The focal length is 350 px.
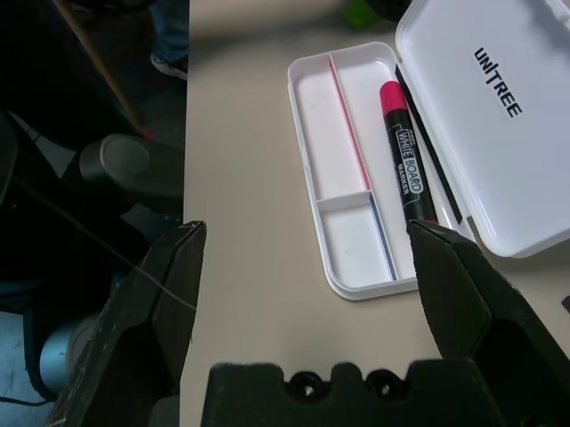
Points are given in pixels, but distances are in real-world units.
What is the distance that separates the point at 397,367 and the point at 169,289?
14.8 centimetres

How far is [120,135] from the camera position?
0.471 meters

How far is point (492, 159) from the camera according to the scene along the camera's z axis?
0.650 ft

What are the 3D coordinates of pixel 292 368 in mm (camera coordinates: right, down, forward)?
(7, 87, 195)

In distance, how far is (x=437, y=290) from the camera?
100 mm

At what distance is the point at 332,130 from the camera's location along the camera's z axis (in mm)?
265

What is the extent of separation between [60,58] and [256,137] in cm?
43.0

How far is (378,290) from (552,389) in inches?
5.35

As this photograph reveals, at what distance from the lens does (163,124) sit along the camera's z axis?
53.67 inches

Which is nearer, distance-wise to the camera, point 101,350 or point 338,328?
point 101,350

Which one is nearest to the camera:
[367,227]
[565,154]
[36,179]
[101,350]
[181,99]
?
[101,350]

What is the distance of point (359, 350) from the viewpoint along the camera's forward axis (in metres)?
0.194

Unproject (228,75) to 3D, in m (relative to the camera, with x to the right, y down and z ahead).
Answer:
(-0.046, -0.124, 0.313)

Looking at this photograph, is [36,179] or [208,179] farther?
[36,179]

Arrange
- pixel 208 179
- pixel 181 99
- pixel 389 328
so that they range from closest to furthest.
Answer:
pixel 389 328 < pixel 208 179 < pixel 181 99

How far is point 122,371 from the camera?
0.071m

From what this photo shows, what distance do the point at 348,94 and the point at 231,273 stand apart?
0.166 metres

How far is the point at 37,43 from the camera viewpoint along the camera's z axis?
0.487 m

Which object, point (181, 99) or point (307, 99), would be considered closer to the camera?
point (307, 99)

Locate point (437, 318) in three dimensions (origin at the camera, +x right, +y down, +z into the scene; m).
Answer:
(0.045, 0.030, 0.099)

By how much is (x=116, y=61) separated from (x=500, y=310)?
1.838m

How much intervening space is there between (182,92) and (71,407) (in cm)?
152.1

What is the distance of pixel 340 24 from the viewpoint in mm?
317
